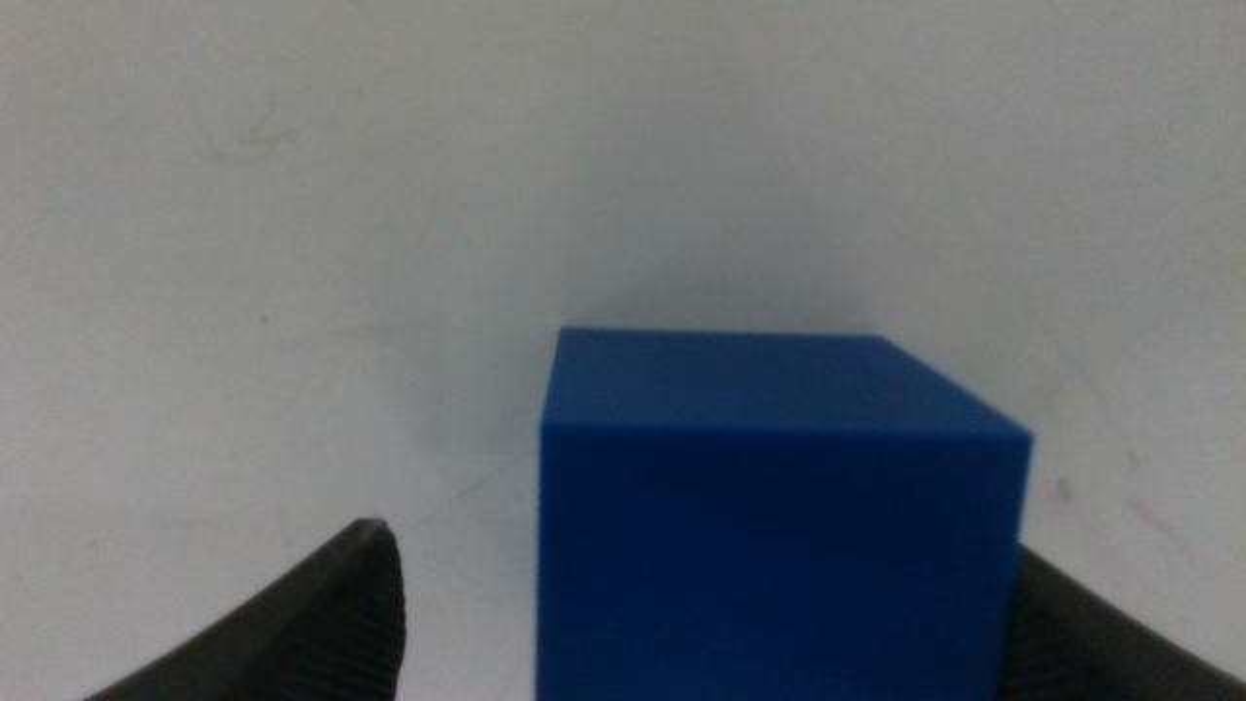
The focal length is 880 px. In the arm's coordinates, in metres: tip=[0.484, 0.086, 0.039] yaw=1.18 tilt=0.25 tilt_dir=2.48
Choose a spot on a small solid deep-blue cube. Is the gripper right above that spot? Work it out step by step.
Small solid deep-blue cube: at (785, 479)
Where the gripper would land: (664, 592)
Offset right in the picture ≈ 0.011 m
Offset up in the picture ≈ 0.022 m
Picture right, in the arm's axes = (cos(yaw), sin(yaw)) = (cos(1.18), sin(1.18)) = (0.381, 0.925)
Picture up, in the arm's axes = (-sin(yaw), cos(yaw)) = (-0.925, 0.381)
Move = offset right × picture right + offset up × picture up = 0.011 × (0.381, 0.925) + 0.022 × (-0.925, 0.381) = (-0.016, 0.019) m
Goal = tip + move = (0.484, 0.086) + (-0.016, 0.019) = (0.468, 0.105) m
Distance to move = √((-0.016)² + 0.019²) = 0.025 m
Lined up (within 0.02 m)? 0.025 ≥ 0.02, so no
